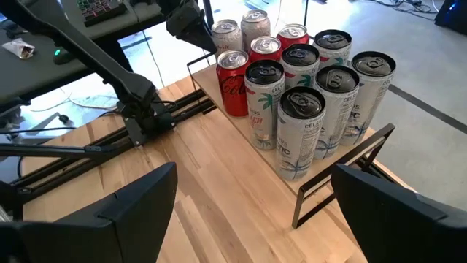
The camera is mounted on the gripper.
Follow the gripper's pointing line: does it get within 2 cm of the red can near <232, 59>? no
What's the forward offset of the canned beverage near <265, 79> from the fingertips along the tool axis? A rough figure will do. About 23 cm, forward only.
Looking down the gripper's axis, how far ahead of the tips is the silver can near <255, 25>? A rough figure will do. About 44 cm, forward only.
Along the gripper's pointing direction, would the red can near <232, 59> lie beyond a 78 cm advance? no
Should the TCP slide left or right to align with the canned beverage near <265, 79>? Easy: right.
